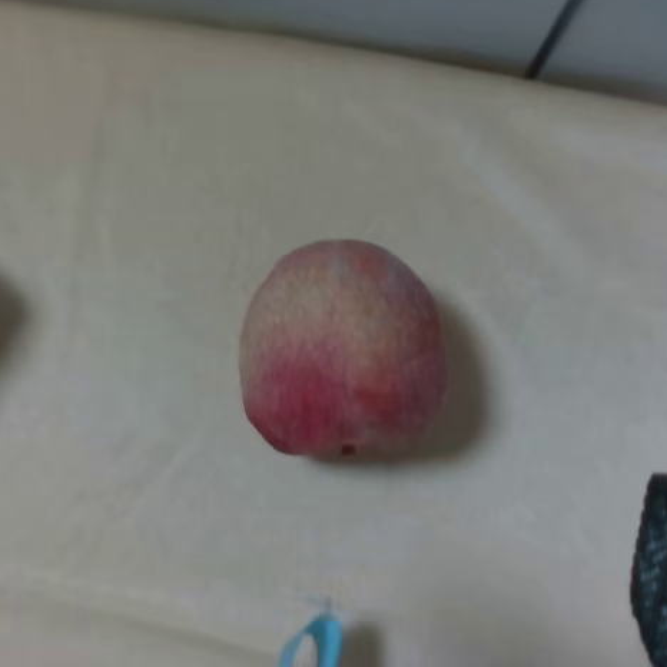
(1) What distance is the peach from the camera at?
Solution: 0.249 metres.
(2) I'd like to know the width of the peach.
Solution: 0.062 metres.
